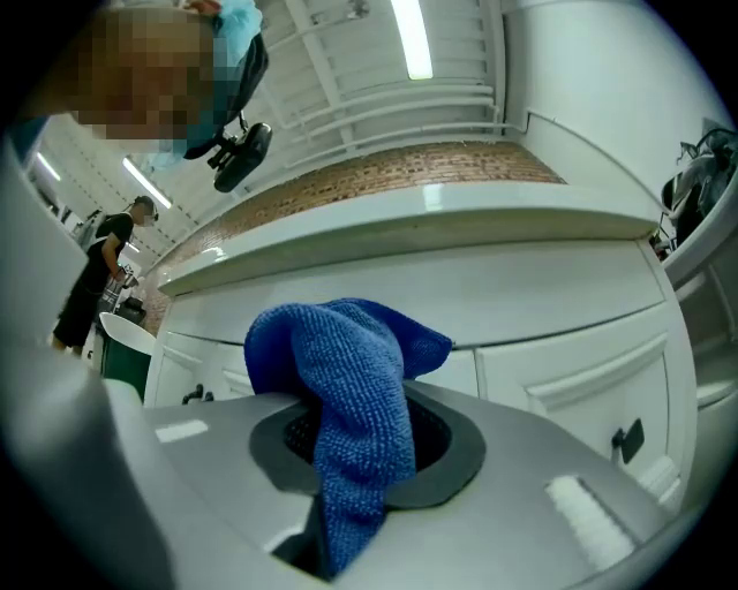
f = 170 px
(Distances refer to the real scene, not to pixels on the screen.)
Point column 479, row 367 to point column 303, row 341, how far? No need to be exact. 11 centimeters
closest to cam between point column 275, row 316 and point column 353, row 272? Point column 275, row 316
From where the camera stands, is point column 303, row 341 or point column 505, row 258 closer? Point column 303, row 341
For this image, determine the depth of point column 302, row 198. No need to be exact. 124 centimeters
Which one is more distant from the lens: point column 325, row 324 or point column 479, row 367? Point column 479, row 367
Between point column 353, row 272 and point column 505, row 258, how far is it? No need to be exact. 14 centimeters
How far does point column 275, row 316 sit from point column 302, row 198? No need to be exact. 148 centimeters
